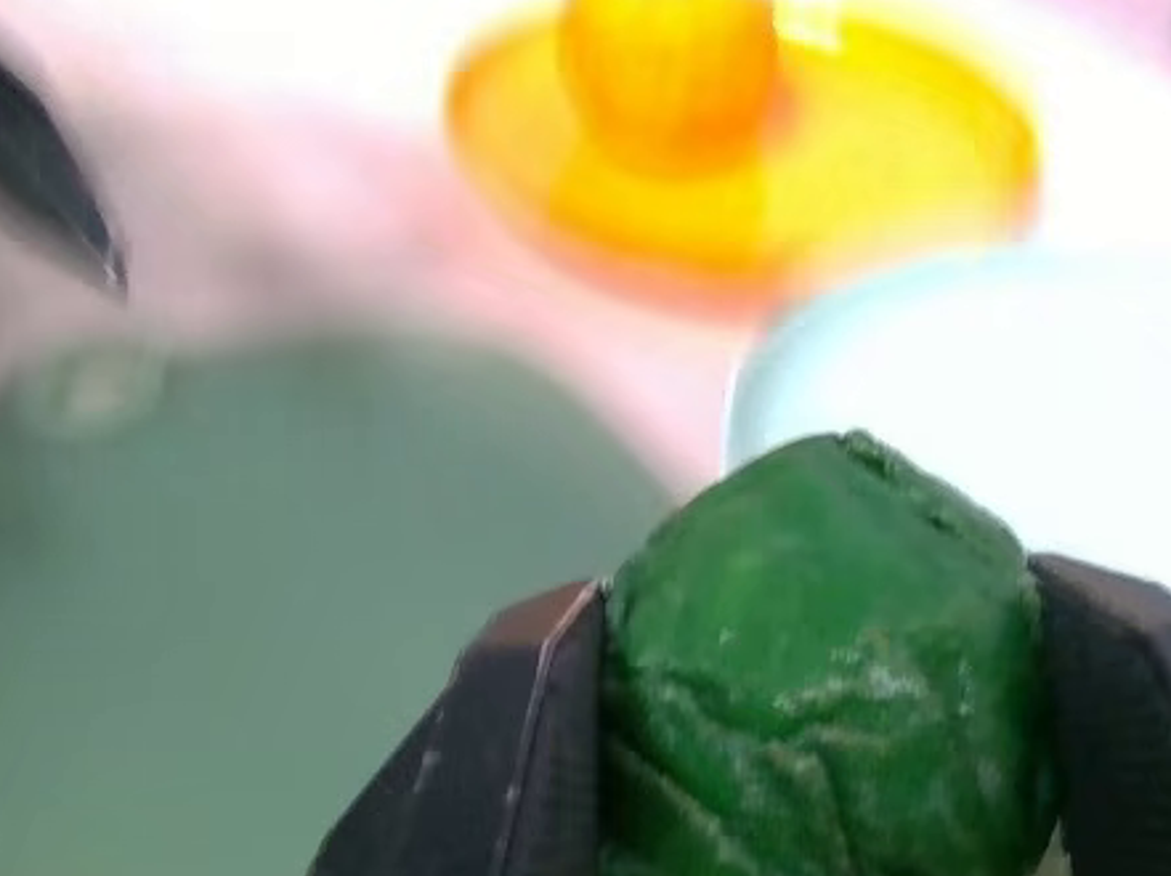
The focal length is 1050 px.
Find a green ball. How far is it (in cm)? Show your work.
Location: (829, 776)
Edge pixels: (604, 744), (1047, 744)
Size in the image = 1047 - 604 = 443 px
Real size ≈ 3.5 cm
Distance from the camera = focal length × real size / size in the image = 1050 × 3.5 / 443 = 8.3 cm
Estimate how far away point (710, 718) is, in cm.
7.8
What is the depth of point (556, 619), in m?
0.078
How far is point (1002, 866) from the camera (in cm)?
8.0
